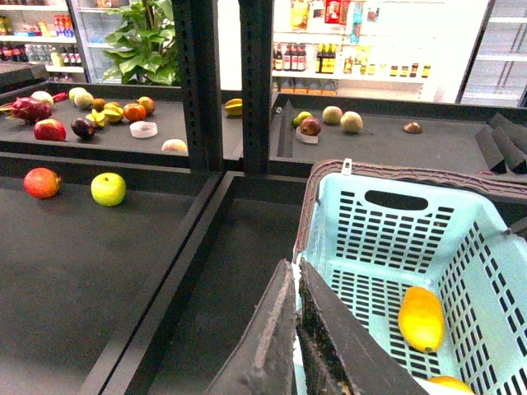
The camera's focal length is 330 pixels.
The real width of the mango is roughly 2.6 in.
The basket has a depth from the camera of 23.6 in.
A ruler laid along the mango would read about 4.1 in.
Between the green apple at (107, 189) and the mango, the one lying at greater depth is the green apple.
